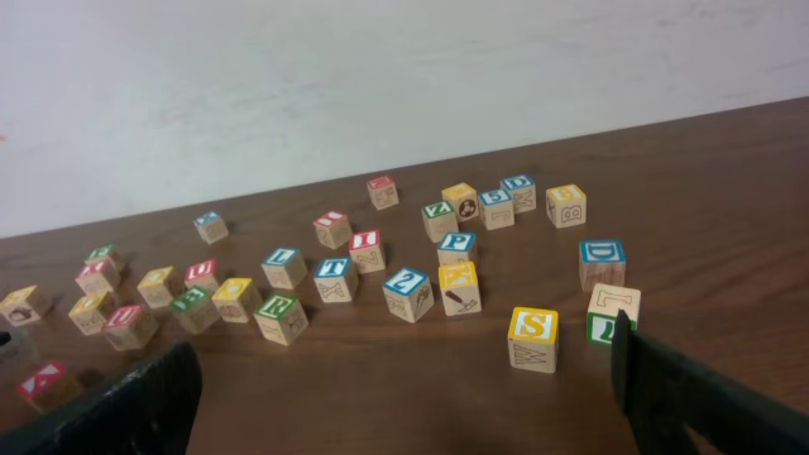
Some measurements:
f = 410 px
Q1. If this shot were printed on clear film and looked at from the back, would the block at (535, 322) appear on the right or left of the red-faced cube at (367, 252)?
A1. left

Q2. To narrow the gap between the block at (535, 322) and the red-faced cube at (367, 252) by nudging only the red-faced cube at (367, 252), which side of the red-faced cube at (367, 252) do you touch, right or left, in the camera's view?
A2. left

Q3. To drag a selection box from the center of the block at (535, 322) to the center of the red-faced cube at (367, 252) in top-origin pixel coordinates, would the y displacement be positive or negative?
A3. negative

